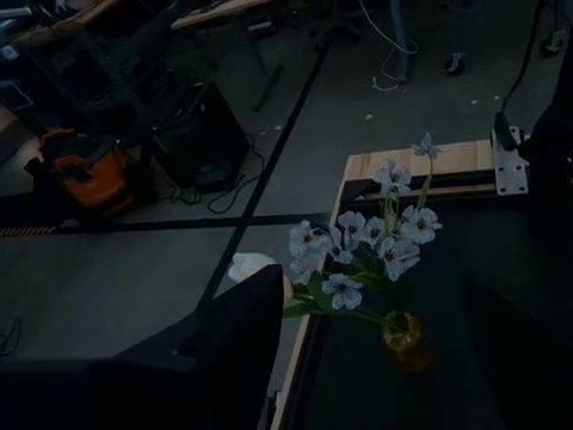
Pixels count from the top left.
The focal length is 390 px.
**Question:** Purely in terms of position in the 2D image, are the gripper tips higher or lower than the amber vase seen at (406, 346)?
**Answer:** The gripper tips are higher in the 2D image.

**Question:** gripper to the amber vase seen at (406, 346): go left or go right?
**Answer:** The amber vase seen at (406, 346)? right.

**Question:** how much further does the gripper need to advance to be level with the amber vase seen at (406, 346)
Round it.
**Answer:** Around 30 cm to go.

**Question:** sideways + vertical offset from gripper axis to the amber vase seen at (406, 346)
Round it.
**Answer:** The gripper should go 7 cm to the right and 26 cm down.

